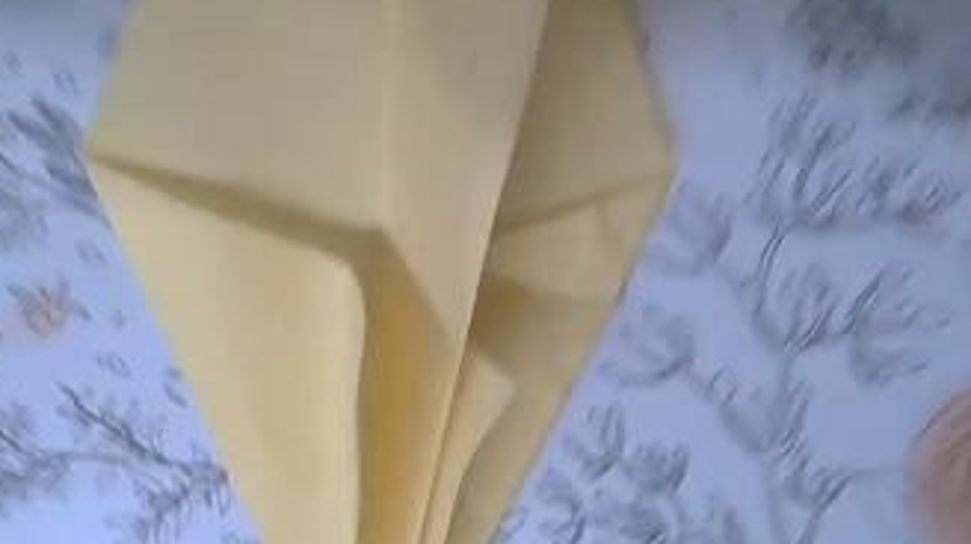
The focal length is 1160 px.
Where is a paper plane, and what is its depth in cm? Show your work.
Pixel: (383, 146)
Edge pixels: (98, 100), (614, 300)
Size in pixels = √((614 − 98)² + (300 − 100)²) = 553 px
Real size ≈ 10.3 cm
Distance = focal length × real size ÷ size in pixels = 1160 × 10.3 ÷ 553 = 21.6 cm
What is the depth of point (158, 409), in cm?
24.1
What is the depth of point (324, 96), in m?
0.22
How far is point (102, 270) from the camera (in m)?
0.24
